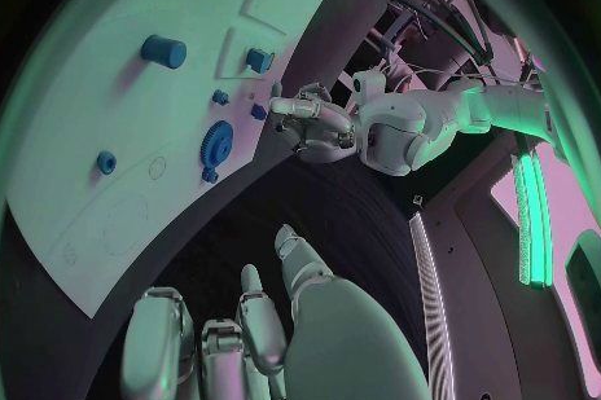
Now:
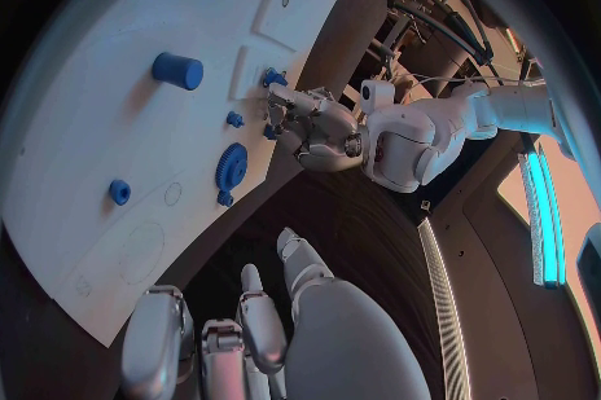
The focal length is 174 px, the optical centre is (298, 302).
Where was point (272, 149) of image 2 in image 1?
[260, 129]
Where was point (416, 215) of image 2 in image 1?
[408, 208]
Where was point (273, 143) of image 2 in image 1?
[262, 122]
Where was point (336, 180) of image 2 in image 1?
[327, 166]
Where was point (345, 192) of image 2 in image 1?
[337, 180]
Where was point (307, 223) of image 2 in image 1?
[297, 208]
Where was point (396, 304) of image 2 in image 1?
[383, 295]
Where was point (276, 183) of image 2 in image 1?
[265, 164]
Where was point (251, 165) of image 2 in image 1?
[238, 143]
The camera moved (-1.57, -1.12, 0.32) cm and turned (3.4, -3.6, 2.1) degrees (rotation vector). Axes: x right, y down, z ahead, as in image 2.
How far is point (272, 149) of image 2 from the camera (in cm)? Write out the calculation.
Match in image 1: (260, 129)
Lens distortion: too large to triangulate
Depth ~ 30.8 cm
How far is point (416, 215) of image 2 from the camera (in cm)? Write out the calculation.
Match in image 1: (408, 208)
Lens distortion: too large to triangulate
Depth ~ 225.2 cm
